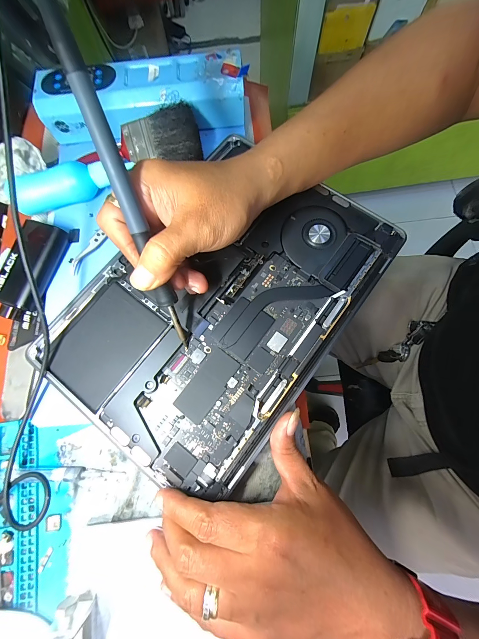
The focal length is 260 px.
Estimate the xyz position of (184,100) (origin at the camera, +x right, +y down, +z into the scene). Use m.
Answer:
(-0.055, -0.217, 0.262)

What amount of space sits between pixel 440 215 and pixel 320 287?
1.29 metres

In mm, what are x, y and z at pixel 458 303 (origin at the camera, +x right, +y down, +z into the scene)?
(298, -21, 360)

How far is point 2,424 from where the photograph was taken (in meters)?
0.23

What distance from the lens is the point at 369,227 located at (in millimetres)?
248

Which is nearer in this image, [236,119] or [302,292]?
[302,292]

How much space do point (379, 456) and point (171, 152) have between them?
531 millimetres

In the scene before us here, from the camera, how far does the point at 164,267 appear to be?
17.0 centimetres

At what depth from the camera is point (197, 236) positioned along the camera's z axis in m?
0.17

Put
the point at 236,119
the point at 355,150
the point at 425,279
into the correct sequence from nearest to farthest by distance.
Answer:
the point at 355,150 → the point at 236,119 → the point at 425,279

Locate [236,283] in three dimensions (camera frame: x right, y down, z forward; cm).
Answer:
(-0.2, -3.2, 23.4)

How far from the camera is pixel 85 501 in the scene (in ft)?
0.72

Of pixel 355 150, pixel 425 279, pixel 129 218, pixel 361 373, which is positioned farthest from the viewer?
pixel 361 373

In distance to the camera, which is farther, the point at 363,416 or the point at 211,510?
the point at 363,416

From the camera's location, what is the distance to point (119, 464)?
225mm

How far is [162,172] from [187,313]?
0.360 ft

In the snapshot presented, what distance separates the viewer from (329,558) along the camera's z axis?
0.16 m

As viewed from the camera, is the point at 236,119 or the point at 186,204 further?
the point at 236,119

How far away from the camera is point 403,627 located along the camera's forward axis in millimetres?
161

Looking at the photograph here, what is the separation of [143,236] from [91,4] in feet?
5.25

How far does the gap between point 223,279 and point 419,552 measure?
1.550ft

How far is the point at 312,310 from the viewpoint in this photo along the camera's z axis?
0.759ft

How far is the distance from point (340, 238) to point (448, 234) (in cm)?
37.8
